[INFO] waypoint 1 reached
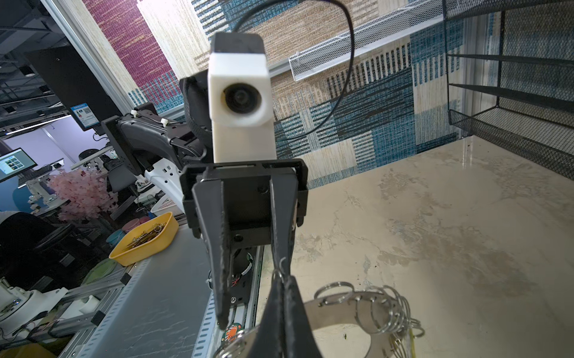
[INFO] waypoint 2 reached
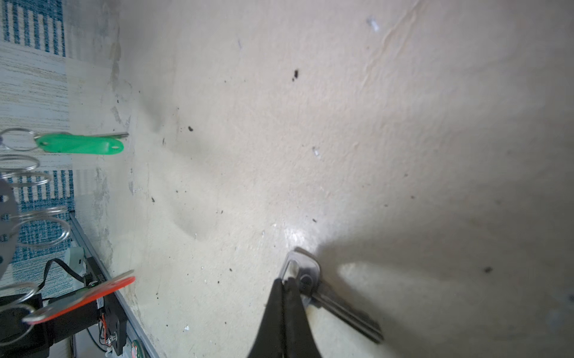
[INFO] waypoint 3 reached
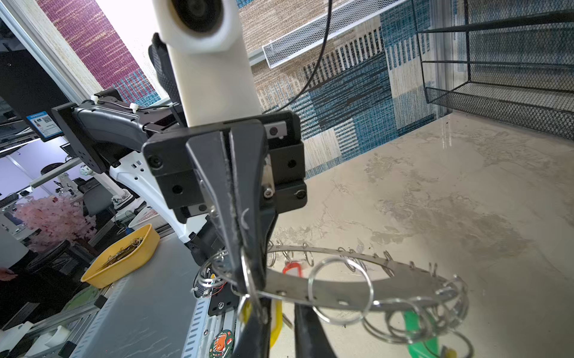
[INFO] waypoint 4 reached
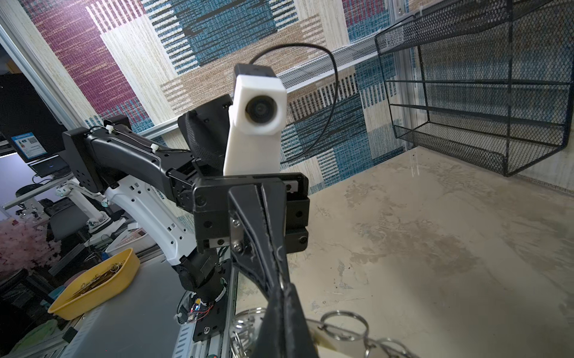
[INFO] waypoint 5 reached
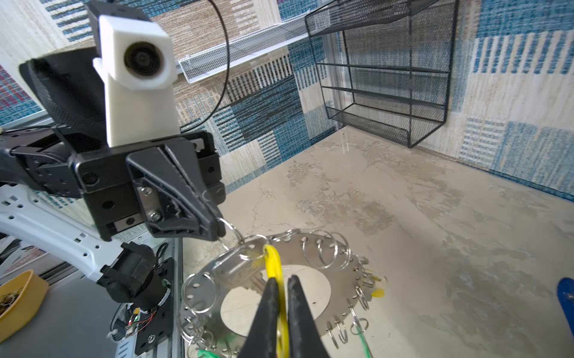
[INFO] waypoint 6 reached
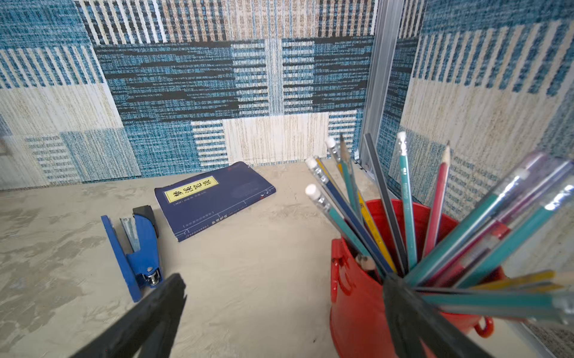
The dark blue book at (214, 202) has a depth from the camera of 36cm.
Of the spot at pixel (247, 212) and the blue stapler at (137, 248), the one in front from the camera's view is the blue stapler at (137, 248).
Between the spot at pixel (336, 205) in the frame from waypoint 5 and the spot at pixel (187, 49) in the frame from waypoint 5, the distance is 58cm.
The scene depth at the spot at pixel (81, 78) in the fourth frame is 58cm.
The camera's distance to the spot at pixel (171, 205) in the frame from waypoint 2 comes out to 19cm.
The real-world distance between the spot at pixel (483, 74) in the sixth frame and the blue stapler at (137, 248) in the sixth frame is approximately 49cm.
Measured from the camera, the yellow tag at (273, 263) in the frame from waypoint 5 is 10cm away.
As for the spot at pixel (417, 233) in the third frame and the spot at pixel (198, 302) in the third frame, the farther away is the spot at pixel (198, 302) in the third frame.
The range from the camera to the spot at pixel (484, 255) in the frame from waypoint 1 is 36cm.
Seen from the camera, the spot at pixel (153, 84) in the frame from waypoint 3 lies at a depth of 60cm.
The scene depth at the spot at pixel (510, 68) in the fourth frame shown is 31cm.
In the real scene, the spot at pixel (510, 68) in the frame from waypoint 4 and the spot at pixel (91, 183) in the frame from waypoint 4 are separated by 71cm, point to point.
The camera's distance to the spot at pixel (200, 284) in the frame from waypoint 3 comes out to 47cm.
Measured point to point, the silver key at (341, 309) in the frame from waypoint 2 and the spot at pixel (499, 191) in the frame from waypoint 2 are 8cm apart.
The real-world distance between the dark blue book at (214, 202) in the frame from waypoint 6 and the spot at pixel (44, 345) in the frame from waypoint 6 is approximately 23cm.
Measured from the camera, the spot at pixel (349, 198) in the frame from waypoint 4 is 63cm away.
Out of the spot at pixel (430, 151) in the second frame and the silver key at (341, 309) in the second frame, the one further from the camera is the silver key at (341, 309) in the second frame.
